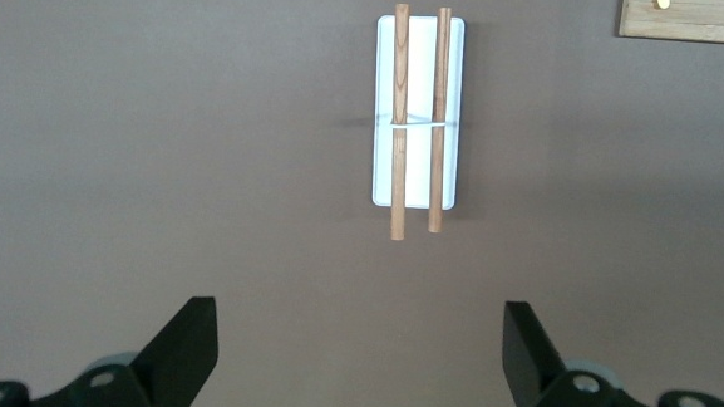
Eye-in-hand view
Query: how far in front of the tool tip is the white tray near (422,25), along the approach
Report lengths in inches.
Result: approx. 15 inches
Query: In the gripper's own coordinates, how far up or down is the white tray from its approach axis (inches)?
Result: up: 6 inches
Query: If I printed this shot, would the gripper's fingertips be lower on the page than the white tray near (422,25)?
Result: yes
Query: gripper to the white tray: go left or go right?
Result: right
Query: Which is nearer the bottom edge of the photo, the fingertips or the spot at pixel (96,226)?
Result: the fingertips
